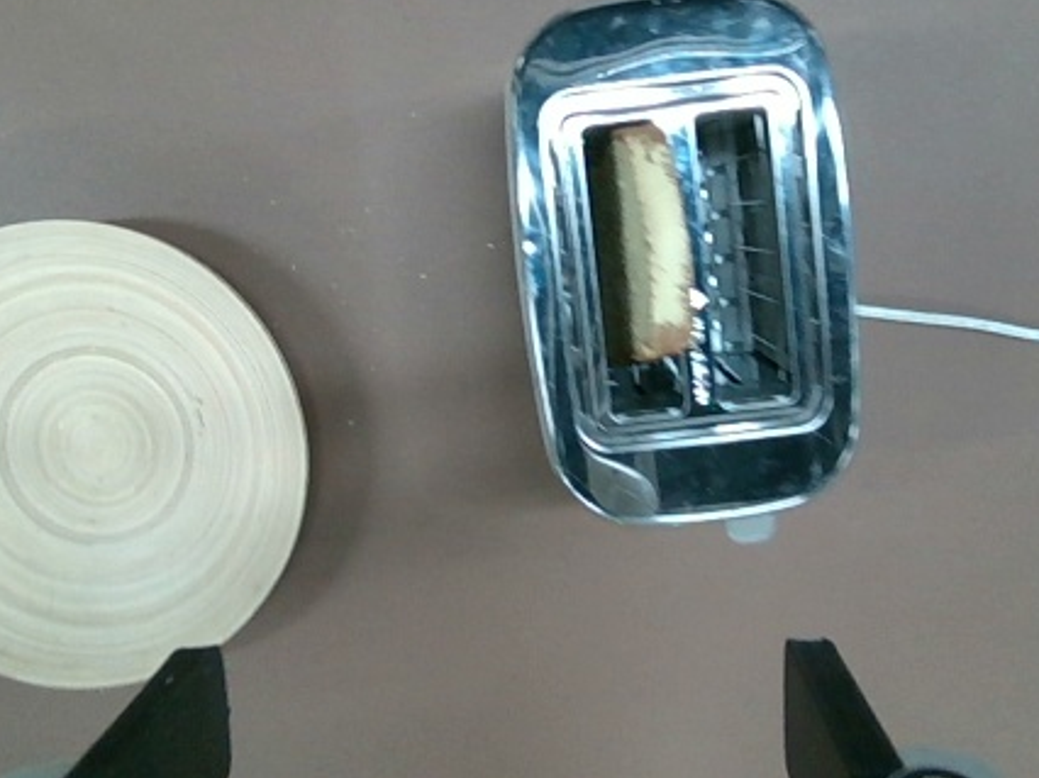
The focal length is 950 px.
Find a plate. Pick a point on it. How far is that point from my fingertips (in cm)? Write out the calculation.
Where the fingertips would meet: at (507, 659), depth ≈ 16.4 cm
Plate: at (71, 445), depth ≈ 62.5 cm
Forward = object depth − fingertip depth = 62.5 − 16.4 = 46.1 cm
Right of the fingertips ≈ -32.1 cm
Down from the fingertips ≈ 2.6 cm
Distance = √(forward² + right² + down²) = √(46.1² + (-32.1)² + 2.6²) = 56.2 cm
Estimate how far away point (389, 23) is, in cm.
59.7
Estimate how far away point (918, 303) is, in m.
0.611
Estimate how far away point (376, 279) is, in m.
0.618
